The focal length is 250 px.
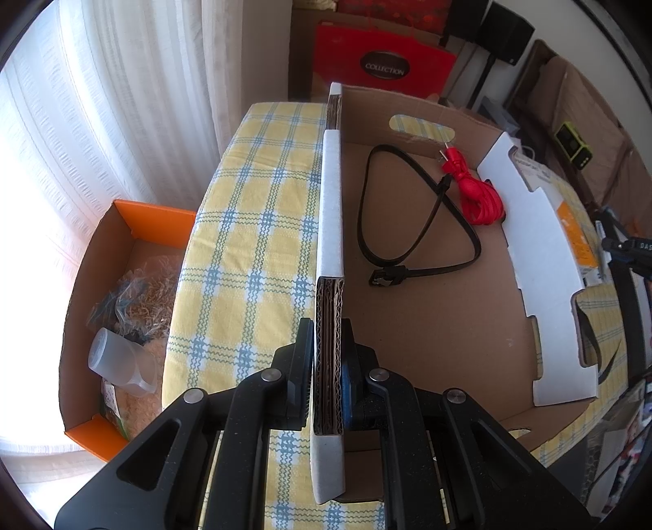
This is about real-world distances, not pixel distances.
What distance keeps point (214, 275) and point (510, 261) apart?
23.7 cm

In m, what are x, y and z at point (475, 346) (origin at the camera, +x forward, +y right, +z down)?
(0.144, 0.103, 0.056)

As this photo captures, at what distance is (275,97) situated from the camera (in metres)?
0.398

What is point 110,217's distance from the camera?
0.220 m

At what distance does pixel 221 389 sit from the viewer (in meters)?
0.124

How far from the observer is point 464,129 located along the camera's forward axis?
19.0cm

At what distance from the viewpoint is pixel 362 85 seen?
484 mm

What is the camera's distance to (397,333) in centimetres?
14.4

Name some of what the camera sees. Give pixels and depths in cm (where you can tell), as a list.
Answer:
- orange box (122,310): 22.6 cm
- black cable (408,228)
- open cardboard box (428,310): 15.3 cm
- bundled red cable (479,194)

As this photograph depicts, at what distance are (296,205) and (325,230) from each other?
3.63 inches

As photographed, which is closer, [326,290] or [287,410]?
[287,410]

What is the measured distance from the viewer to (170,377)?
0.122 m

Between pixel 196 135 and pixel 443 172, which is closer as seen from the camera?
pixel 443 172

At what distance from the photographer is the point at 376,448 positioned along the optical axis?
0.364 ft

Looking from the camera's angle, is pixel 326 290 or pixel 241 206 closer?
pixel 326 290

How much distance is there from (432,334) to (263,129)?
236 millimetres

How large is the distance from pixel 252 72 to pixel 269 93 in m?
0.111

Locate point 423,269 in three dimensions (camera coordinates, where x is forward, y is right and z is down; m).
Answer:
(0.165, 0.068, 0.003)
